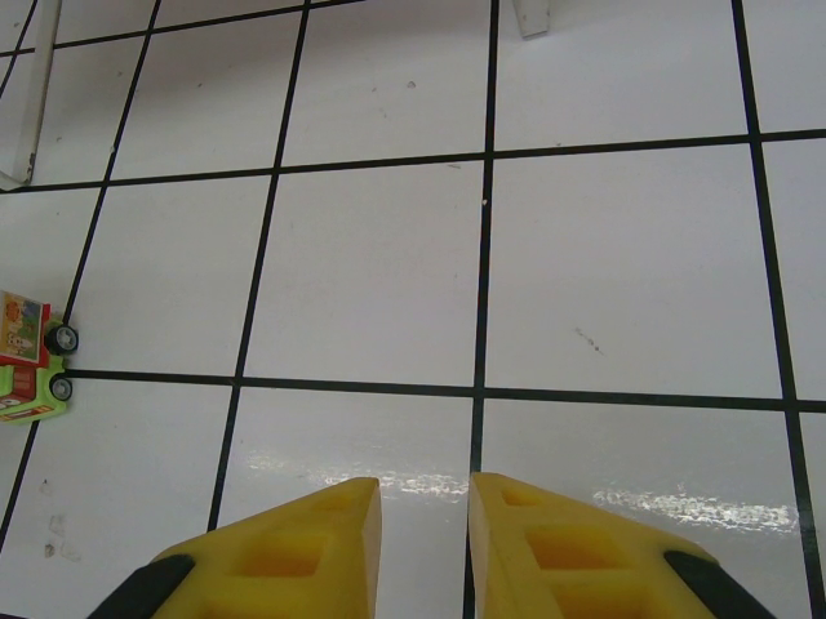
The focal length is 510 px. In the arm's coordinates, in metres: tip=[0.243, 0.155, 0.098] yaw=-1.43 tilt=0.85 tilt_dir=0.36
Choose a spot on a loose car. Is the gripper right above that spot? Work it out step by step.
Loose car: pixel (29, 360)
Spot straight below the gripper: (486, 503)
Gap right in the image ≈ -0.186 m
Gap up in the image ≈ 0.059 m
Image right, in the arm's axes = (cos(yaw), sin(yaw)) = (cos(-1.43), sin(-1.43)) = (0.140, -0.990)
Image up, in the arm's axes = (-sin(yaw), cos(yaw)) = (0.990, 0.140)
Move = gap right × image right + gap up × image up = -0.186 × (0.140, -0.990) + 0.059 × (0.990, 0.140) = (0.032, 0.192) m
New position = tip + move = (0.243, 0.155) + (0.032, 0.192) = (0.275, 0.347) m
Length of the move = √(0.032² + 0.192²) = 0.195 m
Lined up (within 0.02 m)? 0.195 ≥ 0.02, so no
